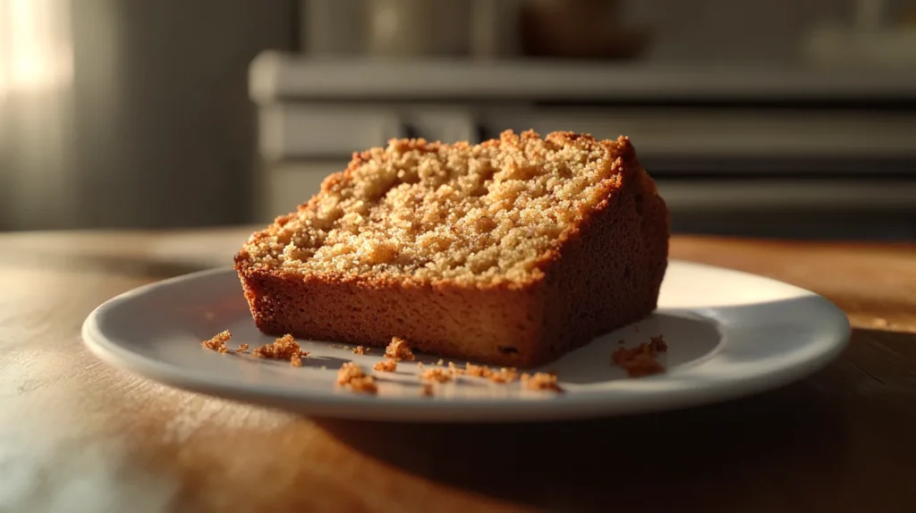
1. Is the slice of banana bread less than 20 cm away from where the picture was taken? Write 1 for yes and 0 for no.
0
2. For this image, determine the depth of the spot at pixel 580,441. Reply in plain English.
Close to 28.8 cm.
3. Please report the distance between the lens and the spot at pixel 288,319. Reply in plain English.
I'd say 37.0 cm.
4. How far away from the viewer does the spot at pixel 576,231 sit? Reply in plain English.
35.1 cm or so.
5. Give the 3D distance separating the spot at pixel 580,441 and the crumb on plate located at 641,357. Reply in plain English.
Roughly 4.8 cm in a straight line.
